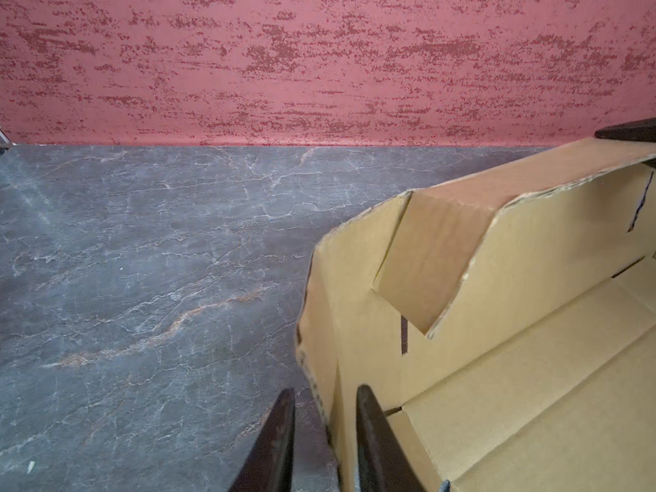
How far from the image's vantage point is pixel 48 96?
38.6 cm

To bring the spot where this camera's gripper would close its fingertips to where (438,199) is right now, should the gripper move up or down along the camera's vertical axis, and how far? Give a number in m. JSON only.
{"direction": "up", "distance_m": 0.068}

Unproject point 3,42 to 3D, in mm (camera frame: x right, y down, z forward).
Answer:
(-405, -237, 338)

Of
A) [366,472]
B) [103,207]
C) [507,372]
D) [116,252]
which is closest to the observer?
[366,472]

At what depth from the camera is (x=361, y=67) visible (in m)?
0.385

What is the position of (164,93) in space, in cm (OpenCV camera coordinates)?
(-23.6, -20.5, 39.4)

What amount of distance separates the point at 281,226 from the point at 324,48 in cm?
23.3

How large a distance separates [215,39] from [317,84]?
14.0cm

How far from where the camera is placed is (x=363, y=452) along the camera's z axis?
7.6 cm

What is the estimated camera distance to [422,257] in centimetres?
11.5

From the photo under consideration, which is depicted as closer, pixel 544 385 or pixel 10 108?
pixel 544 385

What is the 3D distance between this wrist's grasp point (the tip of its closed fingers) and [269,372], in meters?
0.147

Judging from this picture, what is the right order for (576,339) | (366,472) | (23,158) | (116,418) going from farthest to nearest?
(23,158)
(576,339)
(116,418)
(366,472)

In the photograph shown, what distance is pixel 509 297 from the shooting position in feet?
0.681

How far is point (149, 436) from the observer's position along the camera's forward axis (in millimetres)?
195

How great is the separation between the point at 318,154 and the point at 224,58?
0.171 meters

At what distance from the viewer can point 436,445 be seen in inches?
7.36

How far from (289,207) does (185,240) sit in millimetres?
124

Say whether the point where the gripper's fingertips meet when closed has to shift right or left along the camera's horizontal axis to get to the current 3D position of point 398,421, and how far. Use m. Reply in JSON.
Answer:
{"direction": "right", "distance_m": 0.050}

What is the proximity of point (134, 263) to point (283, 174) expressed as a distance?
0.205 m

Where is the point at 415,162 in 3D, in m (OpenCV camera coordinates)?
(0.132, -0.119, 0.422)

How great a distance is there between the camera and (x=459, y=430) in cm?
19.3

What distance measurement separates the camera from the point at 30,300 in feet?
0.831

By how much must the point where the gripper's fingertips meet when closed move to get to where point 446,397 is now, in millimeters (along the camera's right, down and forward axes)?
(89, 54, 110)

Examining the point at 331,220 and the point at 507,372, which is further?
the point at 331,220

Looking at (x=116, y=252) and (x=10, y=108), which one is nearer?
(x=116, y=252)

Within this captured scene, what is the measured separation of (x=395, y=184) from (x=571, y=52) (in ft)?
1.003
